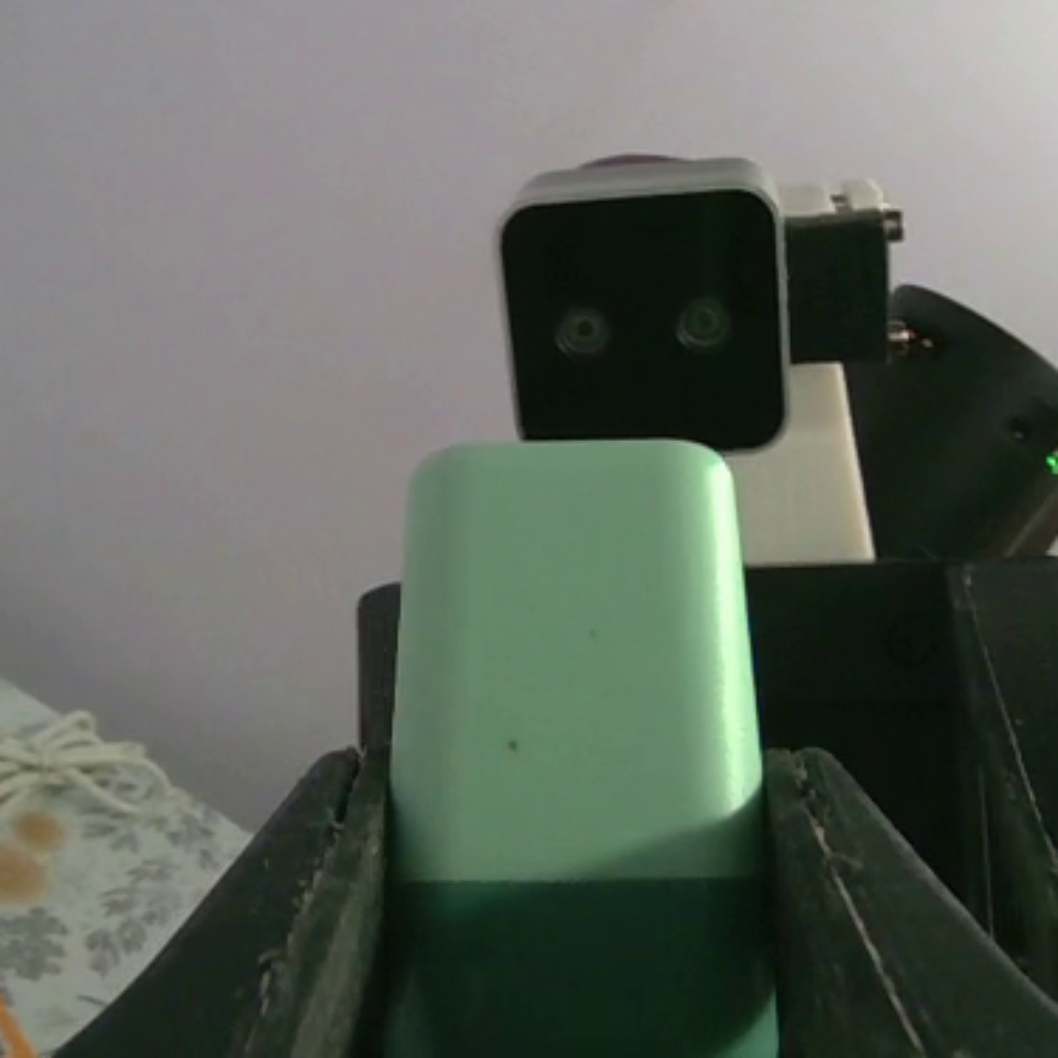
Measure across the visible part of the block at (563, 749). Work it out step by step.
Physical size ~ 2.5 cm
Edges: (393, 749), (760, 749)
Size in the image = 760 - 393 = 367 px
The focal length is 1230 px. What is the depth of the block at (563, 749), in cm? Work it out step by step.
Depth = focal length * physical size / size in the image = 1230 * 2.5 / 367 = 8.4 cm
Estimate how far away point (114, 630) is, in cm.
82.3
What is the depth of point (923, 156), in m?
0.74
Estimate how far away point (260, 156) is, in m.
0.79
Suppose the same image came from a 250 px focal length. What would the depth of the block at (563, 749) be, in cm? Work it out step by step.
Depth = focal length * physical size / size in the image = 250 * 2.5 / 367 = 1.7 cm
